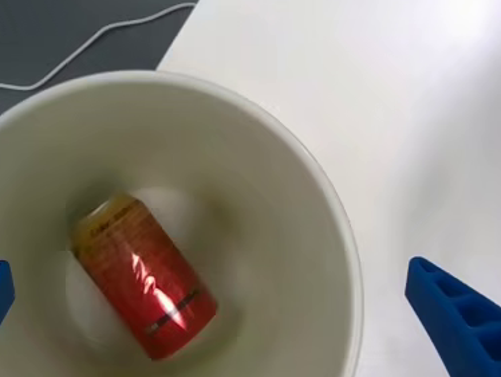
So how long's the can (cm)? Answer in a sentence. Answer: I'd say 12.0 centimeters.
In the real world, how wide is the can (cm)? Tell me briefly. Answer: 6.1 centimeters wide.
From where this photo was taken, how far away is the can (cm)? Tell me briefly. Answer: Estimated at 37.5 centimeters.
